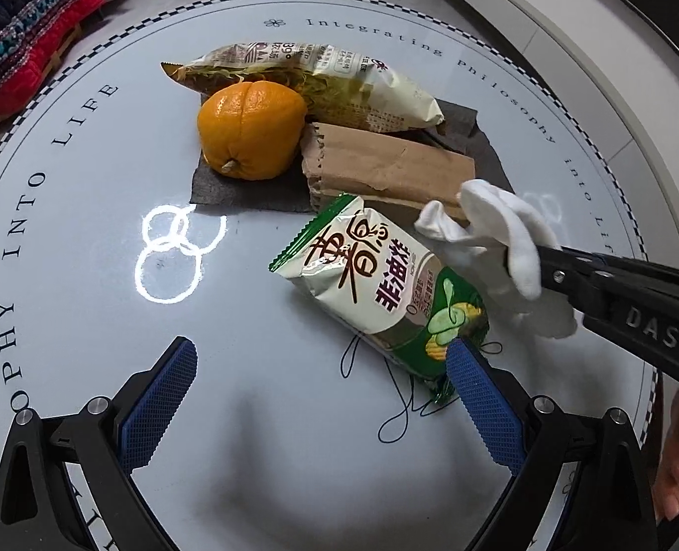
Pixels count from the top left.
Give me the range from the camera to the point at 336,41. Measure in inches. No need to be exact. About 10 inches
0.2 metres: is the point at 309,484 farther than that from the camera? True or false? False
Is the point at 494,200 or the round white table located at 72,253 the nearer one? The point at 494,200
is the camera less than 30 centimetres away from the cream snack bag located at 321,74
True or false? True
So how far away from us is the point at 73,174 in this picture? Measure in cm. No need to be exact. About 15 centimetres
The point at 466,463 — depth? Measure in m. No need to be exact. About 0.14 metres
